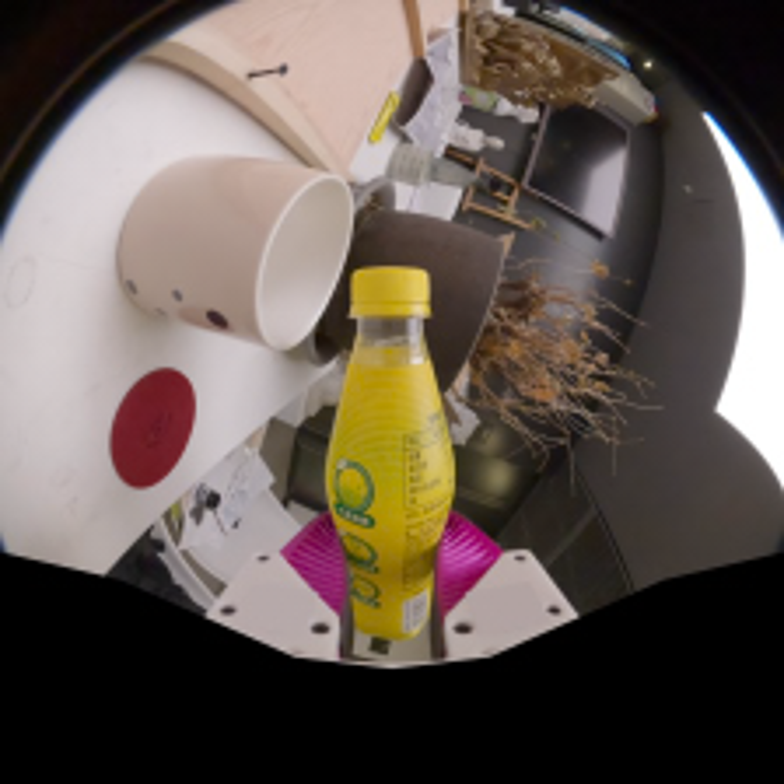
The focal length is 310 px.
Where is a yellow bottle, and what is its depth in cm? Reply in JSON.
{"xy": [390, 460], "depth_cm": 9.7}
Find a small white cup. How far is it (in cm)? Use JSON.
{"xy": [250, 250], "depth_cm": 8.2}
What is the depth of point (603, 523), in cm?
175.7
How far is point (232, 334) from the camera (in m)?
0.112
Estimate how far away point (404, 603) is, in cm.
11.9
